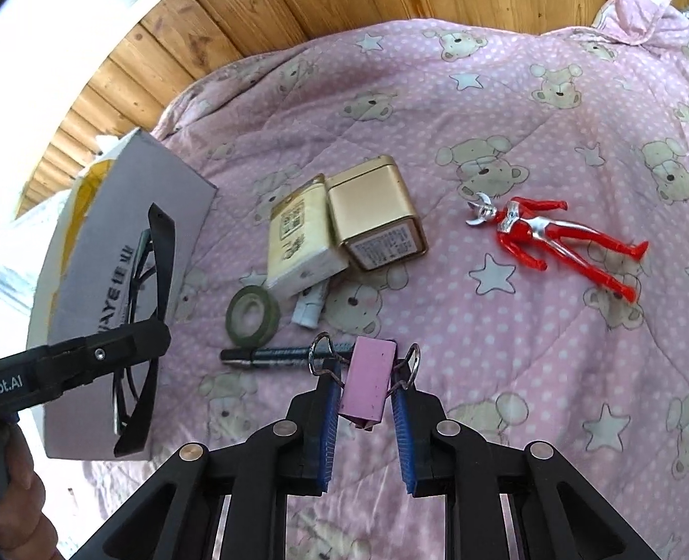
Query: whether pixel 197,89 is farther from the viewer than pixel 581,387
Return a boolean.
Result: true
Query: Which is closer to where the photo was taken from, pixel 207,277 or the pink quilt at 542,167?
Result: the pink quilt at 542,167
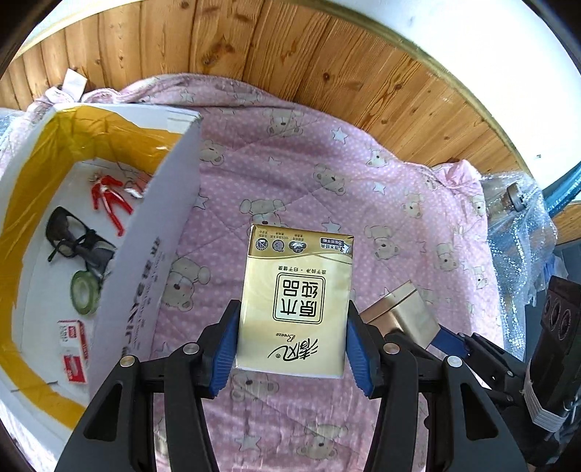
Query: whether pixel 419,174 is farther from the viewer than the gold tissue pack at 296,299
Return a boolean.
Result: true
Query: Which is closer to where the photo was taken from, pixel 259,296 or the tin at 404,313?
Result: pixel 259,296
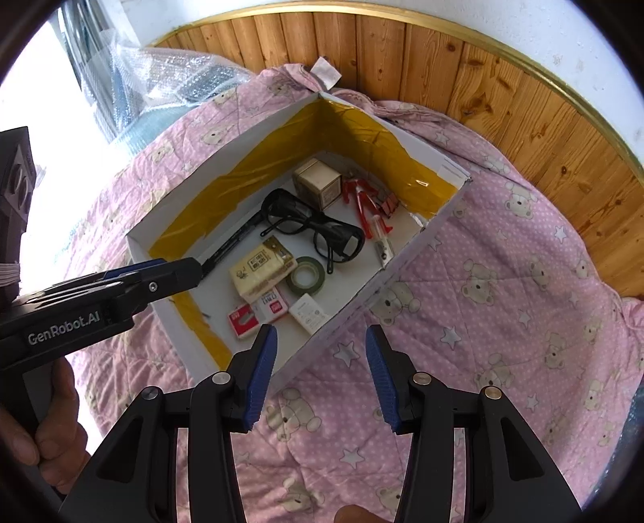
Query: whether the white box at 415,241 is farther from the viewer than the white charger at 308,314
Return a boolean.
Result: false
Query: Which is closer to where the photo was taken from, pixel 218,114 or the red card pack at 244,322?
Result: the red card pack at 244,322
